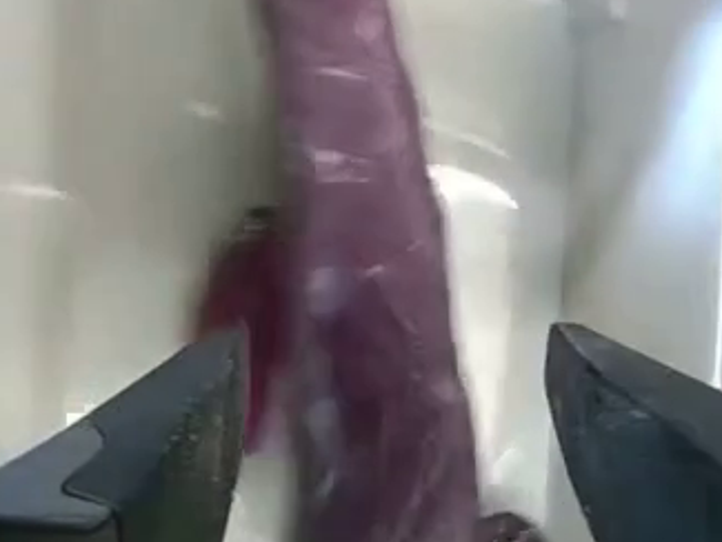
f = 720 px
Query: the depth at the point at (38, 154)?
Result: About 16.2 cm from the camera.
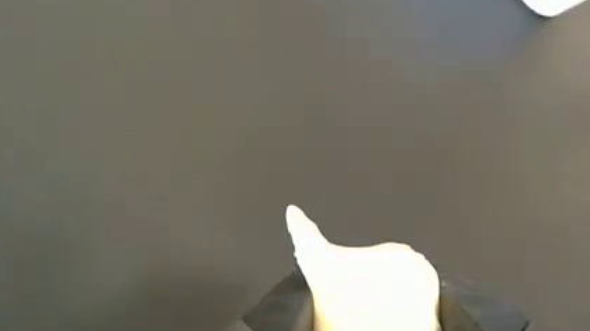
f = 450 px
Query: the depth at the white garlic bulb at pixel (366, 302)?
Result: About 7.9 cm from the camera.
